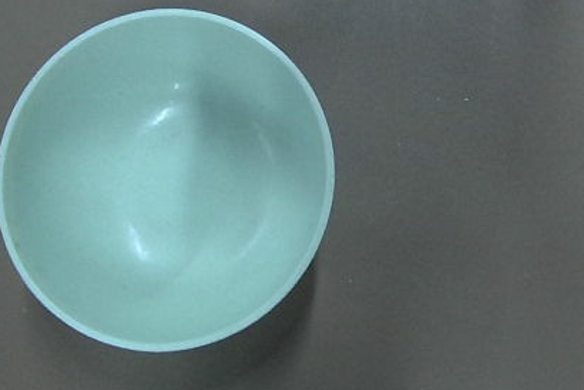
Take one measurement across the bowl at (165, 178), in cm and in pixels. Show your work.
Real size ≈ 13.4 cm
Edges: (164, 10), (164, 350)
Apparent size = 350 − 10 = 340 px
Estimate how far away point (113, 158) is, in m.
0.31
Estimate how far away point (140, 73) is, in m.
0.29
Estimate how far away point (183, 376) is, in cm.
30.1
